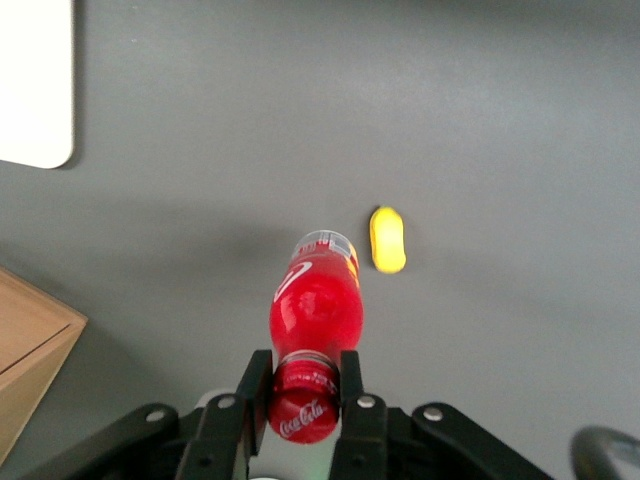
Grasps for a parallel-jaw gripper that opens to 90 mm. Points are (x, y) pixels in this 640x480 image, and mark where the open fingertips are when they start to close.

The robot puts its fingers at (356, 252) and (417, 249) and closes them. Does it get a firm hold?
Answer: Yes

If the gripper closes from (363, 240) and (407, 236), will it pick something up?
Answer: Yes

